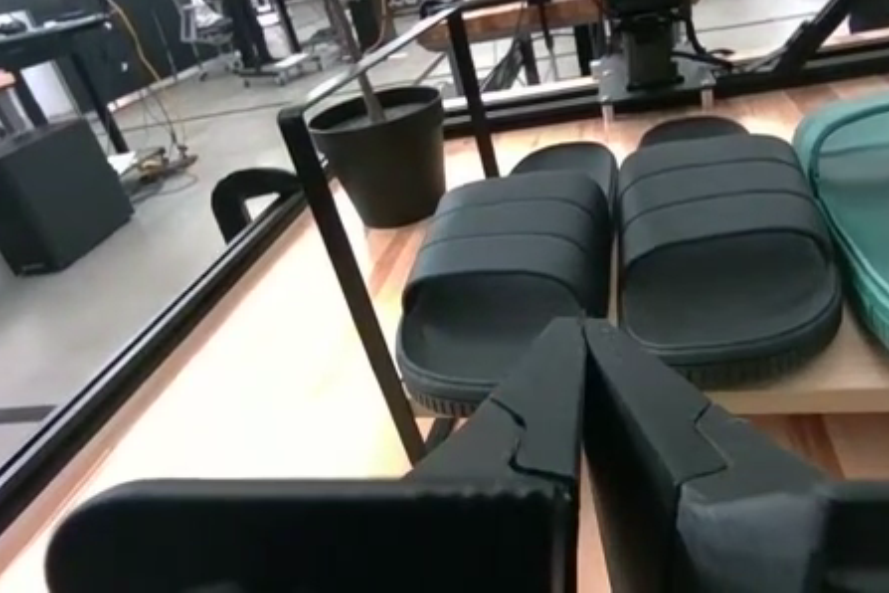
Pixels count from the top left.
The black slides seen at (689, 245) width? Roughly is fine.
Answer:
It's about 87 mm across.
